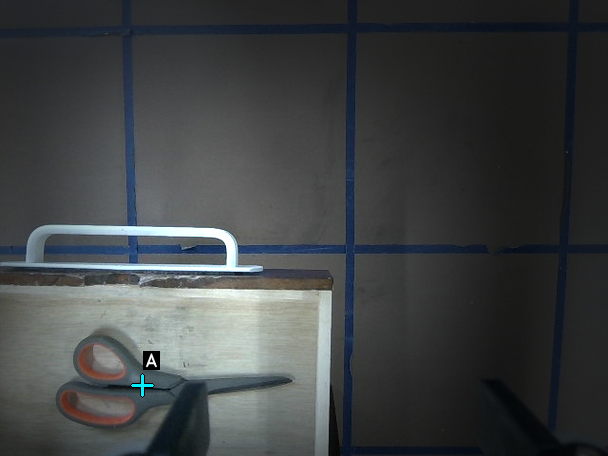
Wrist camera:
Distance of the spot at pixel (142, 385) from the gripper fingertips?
about 28.0 centimeters

